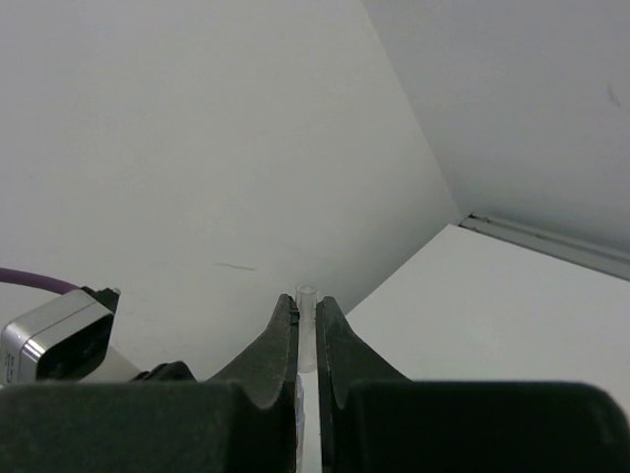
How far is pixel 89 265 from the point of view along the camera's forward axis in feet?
2.150

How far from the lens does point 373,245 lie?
2.786 ft

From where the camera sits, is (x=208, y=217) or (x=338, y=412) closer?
(x=338, y=412)

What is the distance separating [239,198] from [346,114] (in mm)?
237

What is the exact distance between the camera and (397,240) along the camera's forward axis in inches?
34.27

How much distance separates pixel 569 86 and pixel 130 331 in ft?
2.327

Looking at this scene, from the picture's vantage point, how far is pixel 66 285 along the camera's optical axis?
8.94 inches

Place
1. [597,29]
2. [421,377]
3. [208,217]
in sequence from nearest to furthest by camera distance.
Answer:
[597,29] → [421,377] → [208,217]

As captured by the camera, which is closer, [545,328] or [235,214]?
[545,328]

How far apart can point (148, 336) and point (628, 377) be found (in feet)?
2.152

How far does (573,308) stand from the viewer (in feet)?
1.745

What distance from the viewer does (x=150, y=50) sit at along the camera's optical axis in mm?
618

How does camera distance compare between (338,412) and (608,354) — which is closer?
(338,412)

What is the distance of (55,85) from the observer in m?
0.581

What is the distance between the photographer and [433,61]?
2.237ft

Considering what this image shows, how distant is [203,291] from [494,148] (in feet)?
1.733

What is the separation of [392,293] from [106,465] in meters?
0.725

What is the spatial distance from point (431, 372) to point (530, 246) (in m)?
0.262

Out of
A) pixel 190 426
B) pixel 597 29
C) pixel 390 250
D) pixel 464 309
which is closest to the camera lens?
pixel 190 426

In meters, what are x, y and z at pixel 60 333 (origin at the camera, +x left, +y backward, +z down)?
(0.115, -0.195, 0.044)

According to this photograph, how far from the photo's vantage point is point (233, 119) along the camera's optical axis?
0.688m

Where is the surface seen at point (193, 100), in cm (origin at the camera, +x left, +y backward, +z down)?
(18.4, -65.7, -20.4)

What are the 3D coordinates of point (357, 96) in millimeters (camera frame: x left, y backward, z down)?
(-74, -763, -244)
